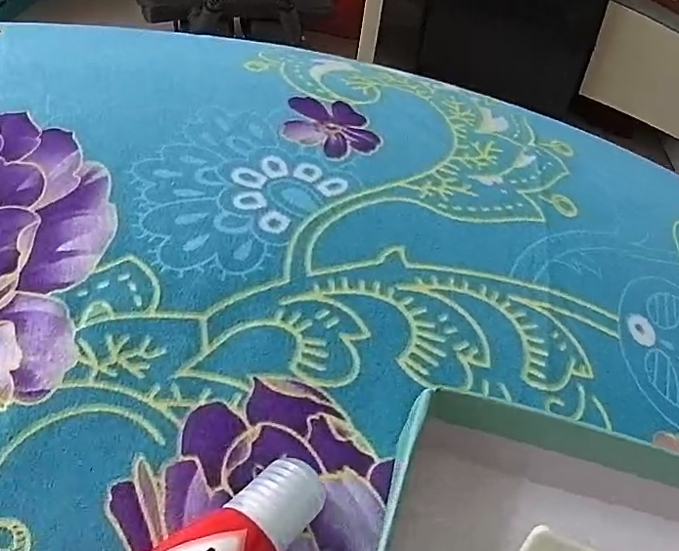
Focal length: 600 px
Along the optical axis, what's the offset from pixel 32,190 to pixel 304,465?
-2.7 inches.
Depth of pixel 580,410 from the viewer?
Roughly 7.7 inches from the viewpoint.
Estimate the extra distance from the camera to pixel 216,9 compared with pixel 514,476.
28.7 inches behind.
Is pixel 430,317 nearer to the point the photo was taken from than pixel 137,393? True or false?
False.
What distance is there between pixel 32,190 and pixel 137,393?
About 4.3 inches apart.
